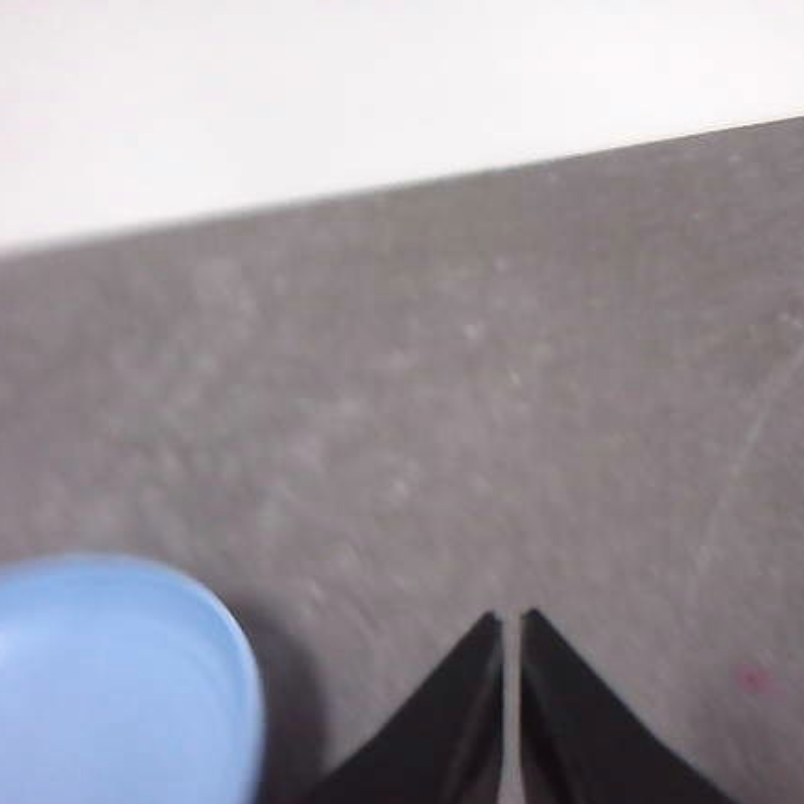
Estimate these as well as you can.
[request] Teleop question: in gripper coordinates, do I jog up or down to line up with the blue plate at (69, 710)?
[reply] down
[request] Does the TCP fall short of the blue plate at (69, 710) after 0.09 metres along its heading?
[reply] Yes
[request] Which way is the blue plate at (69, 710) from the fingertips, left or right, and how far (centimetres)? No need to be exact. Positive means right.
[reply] -15
